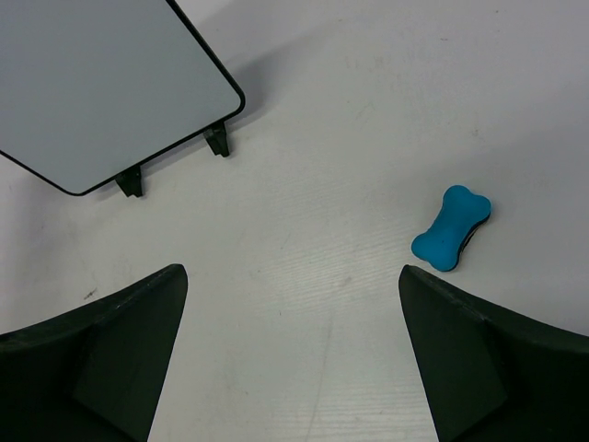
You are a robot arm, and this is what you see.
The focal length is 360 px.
Input: Could you check which is nearer to the camera, pixel x=437, y=324 or pixel x=164, y=100? Reply in plain English.
Output: Pixel x=437, y=324 sits closer.
Input: What's the length of the vector from pixel x=183, y=282 to pixel x=363, y=29 (mm)? Reply in plain English.
Output: Around 360mm.
Input: Please tell me the depth of pixel x=246, y=106 as seen from the camera. (Unit: mm) Reply in plain English.
Output: The camera is 444mm from pixel x=246, y=106.
Input: farther from camera: pixel x=183, y=282 than pixel x=84, y=131? Answer yes or no.
Output: No.
Input: i need the depth for pixel x=126, y=38
(Unit: mm) Reply in plain English.
Output: The depth is 351mm.
